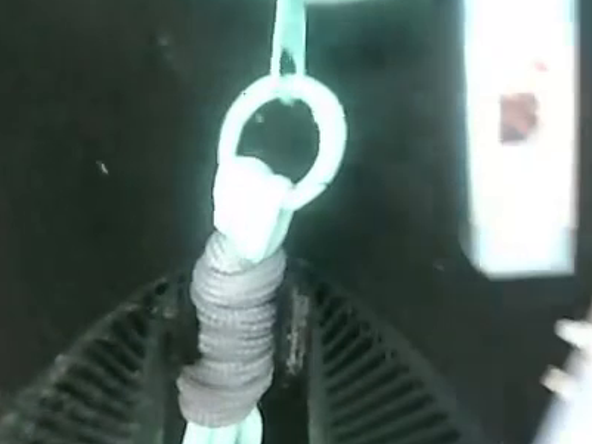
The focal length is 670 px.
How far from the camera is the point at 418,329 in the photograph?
15.0 centimetres

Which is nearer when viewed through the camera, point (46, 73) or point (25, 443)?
point (25, 443)

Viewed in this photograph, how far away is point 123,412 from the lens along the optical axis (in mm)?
95

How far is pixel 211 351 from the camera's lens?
12.5cm

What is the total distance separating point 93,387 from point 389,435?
43 mm

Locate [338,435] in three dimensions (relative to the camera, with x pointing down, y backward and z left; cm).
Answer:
(2.9, -9.3, -0.6)

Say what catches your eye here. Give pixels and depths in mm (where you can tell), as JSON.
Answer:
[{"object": "ring", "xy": [284, 139]}, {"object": "white eraser", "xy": [520, 99], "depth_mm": 119}]

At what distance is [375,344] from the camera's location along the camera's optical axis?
0.110 m

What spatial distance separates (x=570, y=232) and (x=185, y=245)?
7.9cm

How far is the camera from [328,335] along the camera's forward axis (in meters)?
0.113

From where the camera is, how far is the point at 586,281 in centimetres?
14.4

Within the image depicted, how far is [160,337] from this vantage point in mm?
111

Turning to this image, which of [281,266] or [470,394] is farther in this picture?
[470,394]

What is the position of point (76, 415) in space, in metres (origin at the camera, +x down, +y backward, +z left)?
(0.027, -0.093, 0.030)

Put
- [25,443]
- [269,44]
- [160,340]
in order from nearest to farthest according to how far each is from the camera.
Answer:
[25,443] < [160,340] < [269,44]

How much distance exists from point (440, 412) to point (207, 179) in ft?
0.235

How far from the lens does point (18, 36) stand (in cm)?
13.8

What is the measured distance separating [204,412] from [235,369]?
1.2 cm
